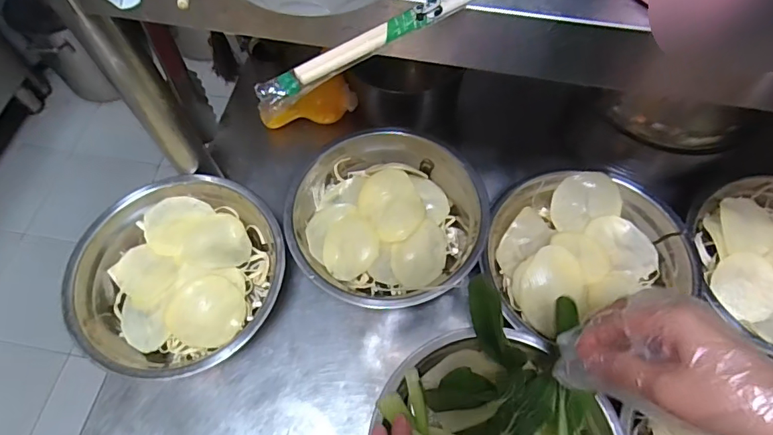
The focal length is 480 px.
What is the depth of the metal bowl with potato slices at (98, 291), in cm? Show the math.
Edges: (63, 276), (284, 276)
Physical span ≈ 21.0 cm
Apparent span = 284 - 63 = 221 px
Distance from the camera = focal length · physical span / apparent span = 480 · 21.0 / 221 = 45.6 cm
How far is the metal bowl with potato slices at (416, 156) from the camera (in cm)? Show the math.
Edges: (282, 218), (489, 218)
Physical span ≈ 21.0 cm
Apparent span = 489 - 282 = 207 px
Distance from the camera = focal length · physical span / apparent span = 480 · 21.0 / 207 = 48.7 cm
